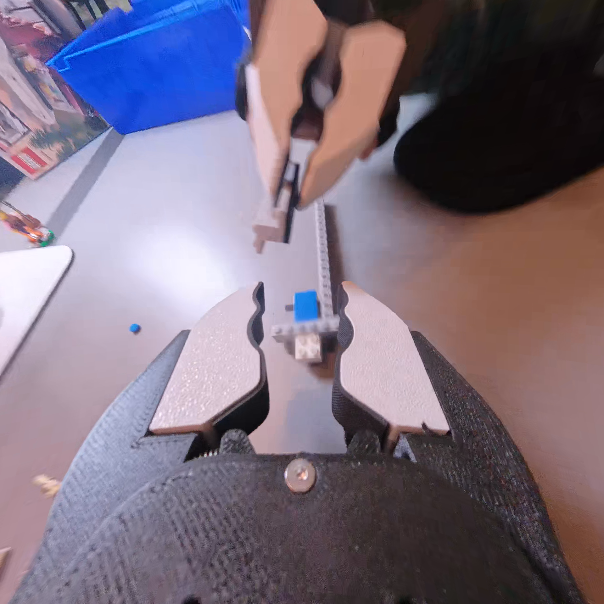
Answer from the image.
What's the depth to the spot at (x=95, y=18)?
The depth is 254.0 centimetres.
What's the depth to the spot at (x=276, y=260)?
The depth is 22.5 centimetres.
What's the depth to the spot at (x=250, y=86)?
The depth is 11.8 centimetres.
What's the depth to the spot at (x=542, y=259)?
The depth is 17.1 centimetres.
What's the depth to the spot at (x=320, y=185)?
The depth is 12.7 centimetres.
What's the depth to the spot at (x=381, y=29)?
The depth is 12.1 centimetres.
